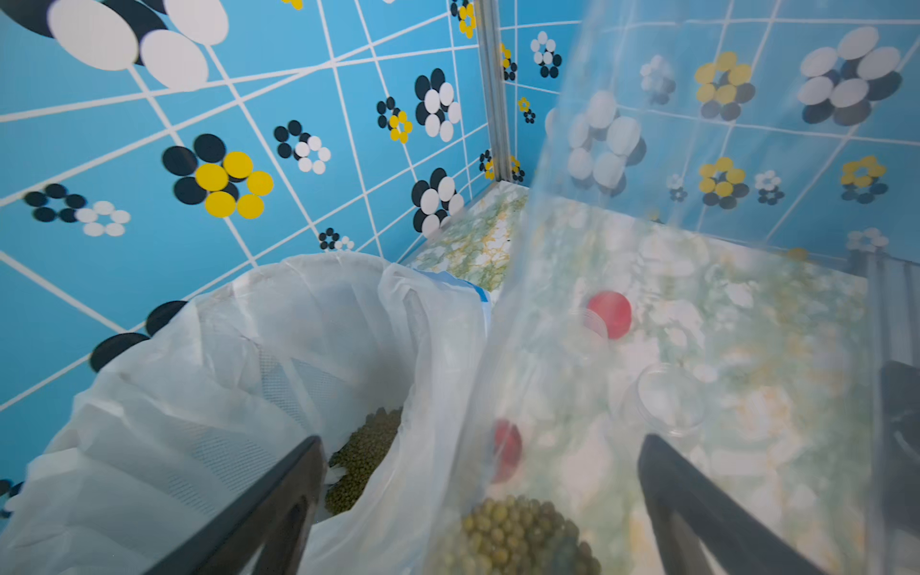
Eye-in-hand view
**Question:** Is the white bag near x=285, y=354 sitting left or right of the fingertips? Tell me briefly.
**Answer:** Left, that's it.

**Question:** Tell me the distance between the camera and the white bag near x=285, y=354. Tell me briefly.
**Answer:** Looks like 33.4cm.

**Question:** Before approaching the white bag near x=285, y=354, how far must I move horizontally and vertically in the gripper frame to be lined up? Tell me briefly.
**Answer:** Shift 19.8cm to the left and 13.6cm down.

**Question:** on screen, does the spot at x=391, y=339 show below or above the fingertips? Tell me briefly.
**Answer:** In the shot, the spot at x=391, y=339 is above the fingertips.

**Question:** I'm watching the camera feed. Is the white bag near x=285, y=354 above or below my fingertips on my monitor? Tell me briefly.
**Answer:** In the photo, the white bag near x=285, y=354 is above the fingertips.

